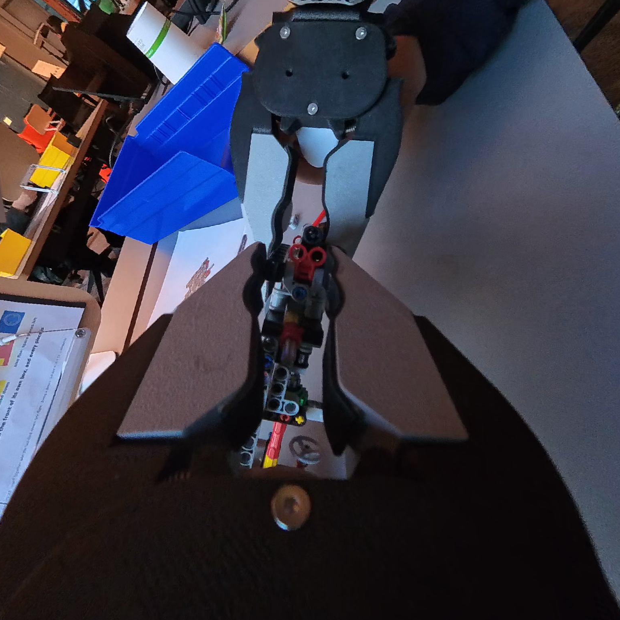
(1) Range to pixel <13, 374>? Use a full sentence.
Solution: The estimated depth of pixel <13, 374> from the camera is 399mm.
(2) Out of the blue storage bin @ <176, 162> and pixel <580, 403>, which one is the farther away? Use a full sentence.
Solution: For the blue storage bin @ <176, 162> versus pixel <580, 403>, the deeper object is the blue storage bin @ <176, 162>.
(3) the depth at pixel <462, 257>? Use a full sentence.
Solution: The camera sees pixel <462, 257> at a depth of 223mm.
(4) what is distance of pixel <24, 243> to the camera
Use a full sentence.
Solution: The depth at pixel <24, 243> is 1482mm.
